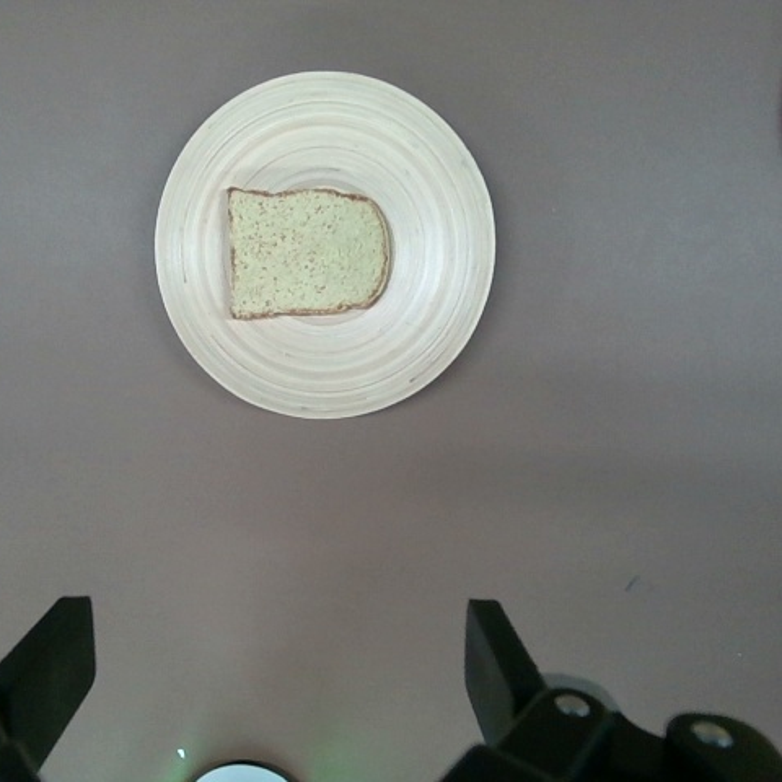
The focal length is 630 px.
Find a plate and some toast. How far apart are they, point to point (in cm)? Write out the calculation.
Plate: at (437, 245), depth ≈ 56.6 cm
Toast: at (307, 253), depth ≈ 57.0 cm
Difference across the image ≈ 11.7 cm
Depth difference = 57.0 − 56.6 = 0.4 cm
Straight-line distance = √(difference across the image² + depth difference²) = √(11.7² + 0.4²) = 11.7 cm
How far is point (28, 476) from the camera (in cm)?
65.4
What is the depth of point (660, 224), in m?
0.577
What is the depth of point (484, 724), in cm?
13.4
